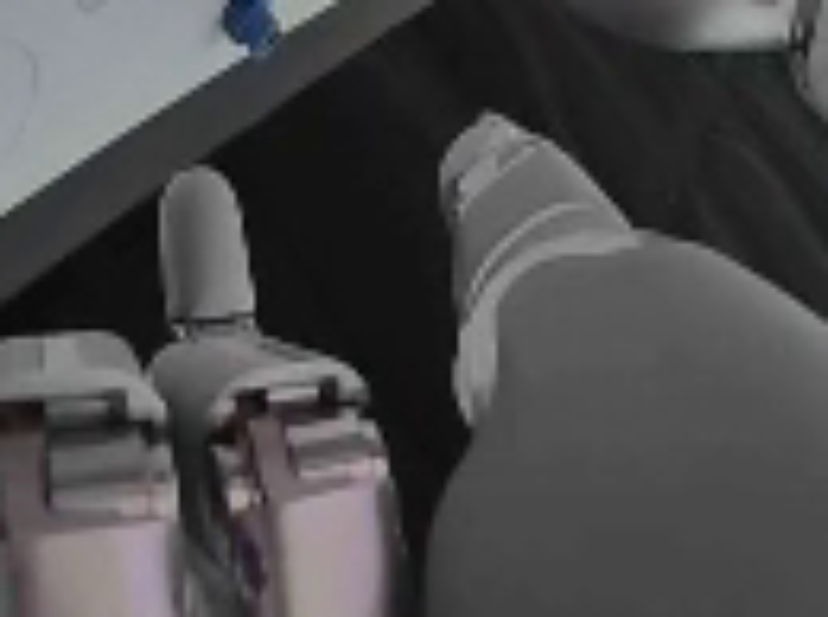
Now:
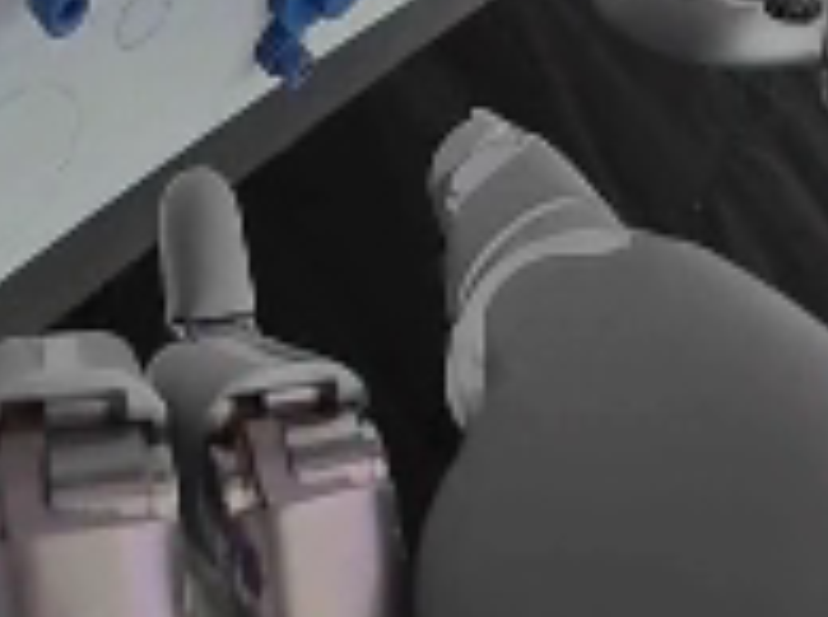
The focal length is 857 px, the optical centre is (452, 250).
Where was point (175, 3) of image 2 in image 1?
out of view
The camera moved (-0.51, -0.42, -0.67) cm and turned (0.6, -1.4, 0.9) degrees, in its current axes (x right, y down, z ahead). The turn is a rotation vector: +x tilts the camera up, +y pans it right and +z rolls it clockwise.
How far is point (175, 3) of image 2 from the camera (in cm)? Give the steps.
In image 1: out of view, so can't triangulate
Depth ≈ 26.8 cm
